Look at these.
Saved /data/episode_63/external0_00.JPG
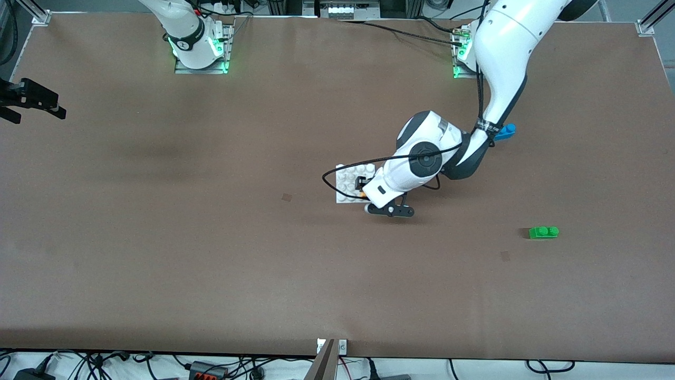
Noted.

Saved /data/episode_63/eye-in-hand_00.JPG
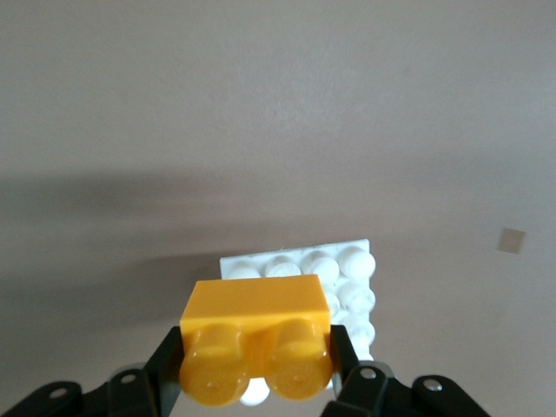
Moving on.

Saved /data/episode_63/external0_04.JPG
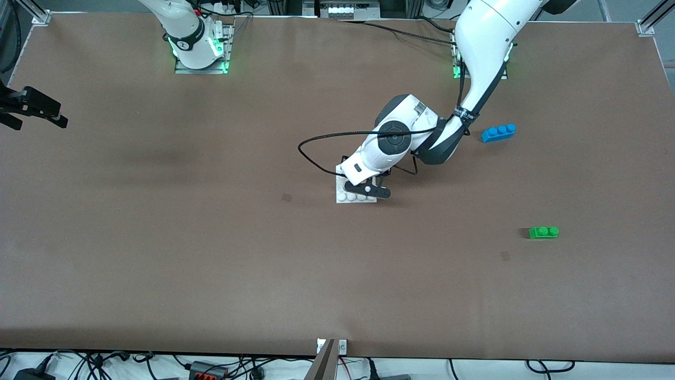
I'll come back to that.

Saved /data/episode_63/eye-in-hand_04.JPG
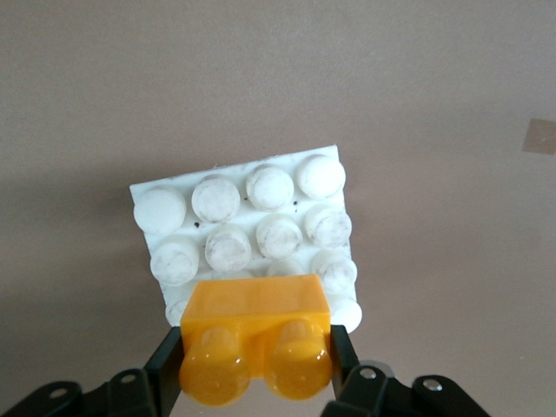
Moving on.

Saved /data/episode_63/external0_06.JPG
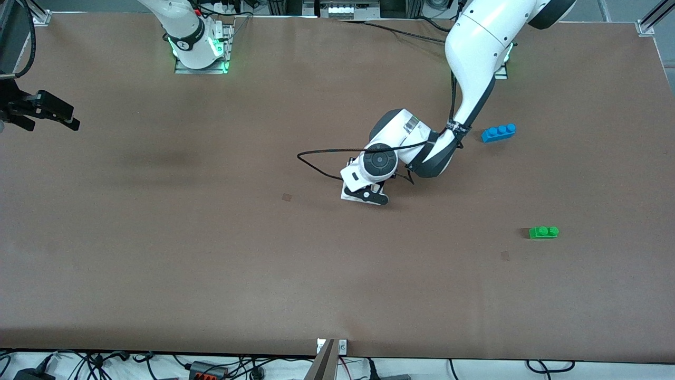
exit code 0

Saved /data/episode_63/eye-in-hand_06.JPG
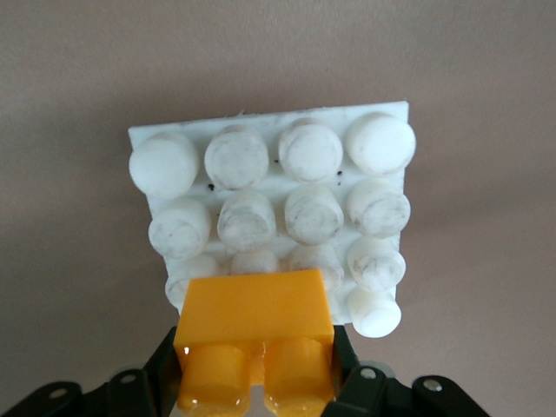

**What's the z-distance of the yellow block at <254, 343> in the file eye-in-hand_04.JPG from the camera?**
14 centimetres

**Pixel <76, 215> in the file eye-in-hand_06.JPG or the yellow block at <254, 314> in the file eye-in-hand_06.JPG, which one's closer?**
the yellow block at <254, 314> in the file eye-in-hand_06.JPG

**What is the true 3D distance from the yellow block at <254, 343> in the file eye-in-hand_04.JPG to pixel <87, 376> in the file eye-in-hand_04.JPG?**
15 centimetres

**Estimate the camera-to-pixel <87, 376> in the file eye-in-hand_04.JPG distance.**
22 centimetres

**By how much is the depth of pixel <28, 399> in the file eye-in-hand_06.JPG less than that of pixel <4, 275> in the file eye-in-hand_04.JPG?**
9 centimetres

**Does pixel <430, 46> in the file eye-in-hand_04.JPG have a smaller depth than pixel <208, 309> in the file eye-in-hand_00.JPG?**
no

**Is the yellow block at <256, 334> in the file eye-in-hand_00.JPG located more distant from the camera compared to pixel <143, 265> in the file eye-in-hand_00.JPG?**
no

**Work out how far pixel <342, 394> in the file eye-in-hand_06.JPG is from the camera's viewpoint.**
10 centimetres

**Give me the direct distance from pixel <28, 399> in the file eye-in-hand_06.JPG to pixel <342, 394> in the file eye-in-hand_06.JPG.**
9 centimetres

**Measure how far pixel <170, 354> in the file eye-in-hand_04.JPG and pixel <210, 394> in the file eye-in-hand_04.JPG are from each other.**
2 centimetres

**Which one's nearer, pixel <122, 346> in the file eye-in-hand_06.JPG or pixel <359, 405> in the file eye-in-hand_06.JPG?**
pixel <359, 405> in the file eye-in-hand_06.JPG

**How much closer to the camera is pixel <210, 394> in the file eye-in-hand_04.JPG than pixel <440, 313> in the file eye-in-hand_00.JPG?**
21 centimetres

